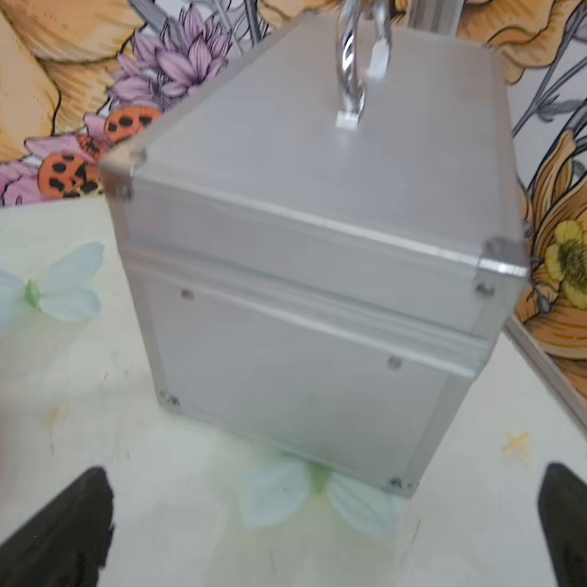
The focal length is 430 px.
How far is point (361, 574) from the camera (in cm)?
21.1
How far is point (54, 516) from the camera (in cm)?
7.8
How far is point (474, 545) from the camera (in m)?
0.224
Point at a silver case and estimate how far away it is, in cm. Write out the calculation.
Position in the image: (324, 261)
Edges: (115, 150), (516, 299)
Apparent size = sqrt((516 - 115)**2 + (299 - 150)**2) = 428 px
Actual size ~ 15.4 cm
Distance = focal length * actual size / apparent size = 430 * 15.4 / 428 = 15.5 cm
